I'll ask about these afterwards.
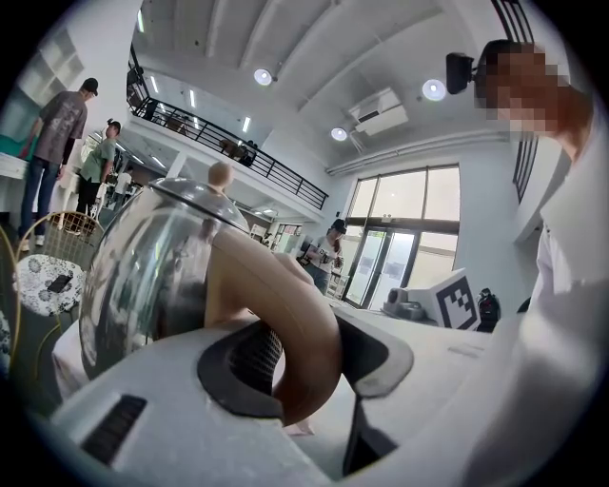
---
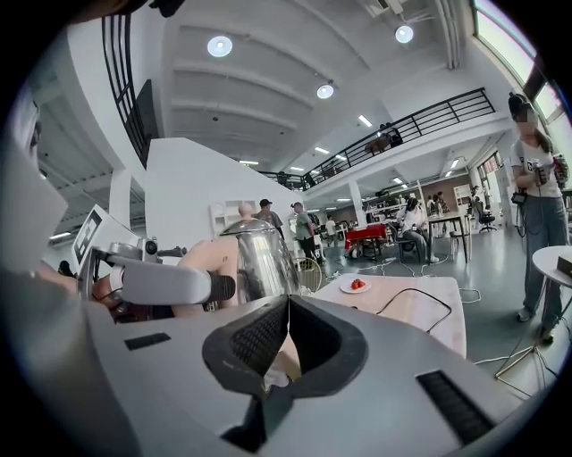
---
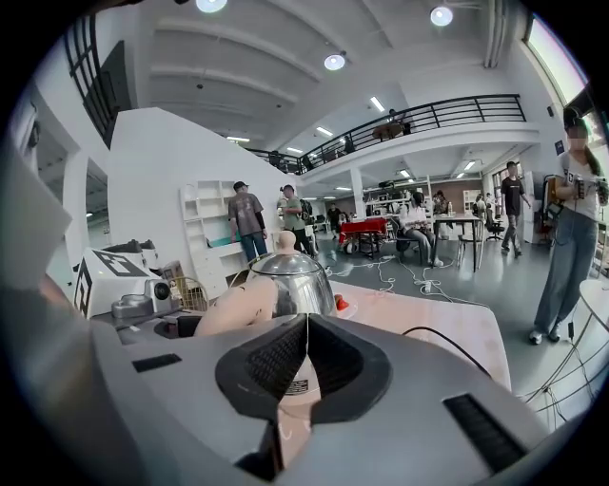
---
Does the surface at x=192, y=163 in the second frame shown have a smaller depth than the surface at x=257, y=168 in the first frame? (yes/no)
yes
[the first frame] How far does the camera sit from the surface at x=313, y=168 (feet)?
18.8
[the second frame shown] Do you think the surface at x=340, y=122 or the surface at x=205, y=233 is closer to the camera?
surface at x=205, y=233
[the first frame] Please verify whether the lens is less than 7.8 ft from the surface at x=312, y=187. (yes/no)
no
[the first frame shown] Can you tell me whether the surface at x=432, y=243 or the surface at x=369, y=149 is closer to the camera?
surface at x=432, y=243
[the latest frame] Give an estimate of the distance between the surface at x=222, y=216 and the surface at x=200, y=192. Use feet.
1.9
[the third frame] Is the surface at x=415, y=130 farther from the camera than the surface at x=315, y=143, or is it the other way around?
surface at x=315, y=143
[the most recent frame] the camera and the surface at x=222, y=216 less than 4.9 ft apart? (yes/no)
no
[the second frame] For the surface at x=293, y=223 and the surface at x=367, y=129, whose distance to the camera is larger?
surface at x=367, y=129
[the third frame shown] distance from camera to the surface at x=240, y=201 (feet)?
7.1
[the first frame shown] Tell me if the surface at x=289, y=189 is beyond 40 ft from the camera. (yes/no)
no
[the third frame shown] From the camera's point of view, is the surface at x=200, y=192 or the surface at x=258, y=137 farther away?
surface at x=258, y=137
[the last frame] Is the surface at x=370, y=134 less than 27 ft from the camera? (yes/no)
yes
